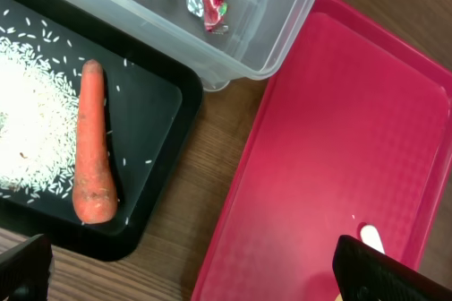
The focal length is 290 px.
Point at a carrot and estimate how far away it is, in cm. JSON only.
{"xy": [94, 197], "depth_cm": 24.5}
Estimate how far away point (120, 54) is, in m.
0.278
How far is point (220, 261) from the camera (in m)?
0.322
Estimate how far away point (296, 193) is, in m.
0.345
